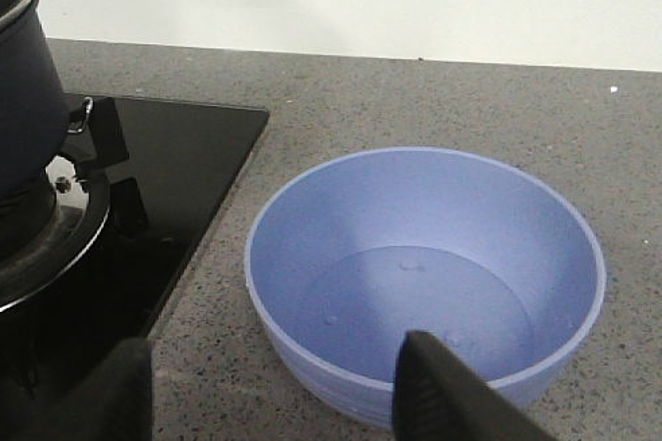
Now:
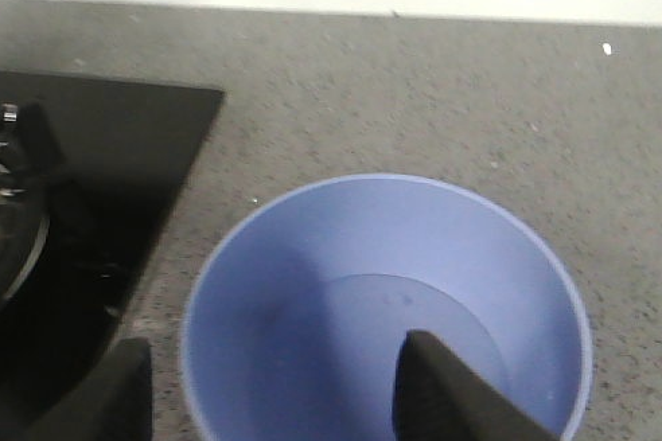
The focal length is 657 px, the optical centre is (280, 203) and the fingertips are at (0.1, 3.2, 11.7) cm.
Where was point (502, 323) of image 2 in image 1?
[525, 282]
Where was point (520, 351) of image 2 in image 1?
[542, 303]
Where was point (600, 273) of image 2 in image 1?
[614, 260]
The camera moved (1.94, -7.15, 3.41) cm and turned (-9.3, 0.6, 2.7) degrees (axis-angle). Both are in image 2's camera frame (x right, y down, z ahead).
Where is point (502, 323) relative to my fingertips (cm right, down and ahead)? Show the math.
In image 1: (525, 282)
Lens distortion: small
Corrected for the turn = (525, 282) rotated by (9.3, -0.6, -2.7) degrees = (517, 164)
Disparity in y = 164 - 323 = -159 px
Pixels from centre = 164 - 203 = -39 px
Depth = (focal length * move down - pixels from centre * move ahead) / disparity = (657 * (-7.15) - (-39) * 3.41) / (-159) = (-4697.55 - (-132.99)) / (-159) = -4564.56 / (-159) = 28.7 cm
Right of the camera = (x - centre x) * depth / focal length = (502 - 280) * 28.7 / 657 = 9.7 cm
Down from the camera = (y - centre y) * depth / focal length = (323 - 203) * 28.7 / 657 = 5.2 cm
Offset = (right, down, depth) - fingertips = (9.7, 5.2, 28.7) - (0.1, 3.2, 11.7) = (9.6, 2.0, 17.0) cm
Between the fingers? no
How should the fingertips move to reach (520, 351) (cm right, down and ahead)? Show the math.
In image 1: (542, 303)
Lens distortion: small
Corrected for the turn = (542, 303) rotated by (9.3, -0.6, -2.7) degrees = (533, 183)
Disparity in y = 183 - 351 = -168 px
Pixels from centre = 183 - 203 = -20 px
Depth = (focal length * move down - pixels from centre * move ahead) / disparity = (657 * (-7.15) - (-20) * 3.41) / (-168) = (-4697.55 - (-68.2)) / (-168) = -4629.35 / (-168) = 27.6 cm
Right of the camera = (x - centre x) * depth / focal length = (520 - 280) * 27.6 / 657 = 10.1 cm
Down from the camera = (y - centre y) * depth / focal length = (351 - 203) * 27.6 / 657 = 6.2 cm
Offset = (right, down, depth) - fingertips = (10.1, 6.2, 27.6) - (0.1, 3.2, 11.7) = (10.0, 3.0, 15.9) cm
Between the fingers? no
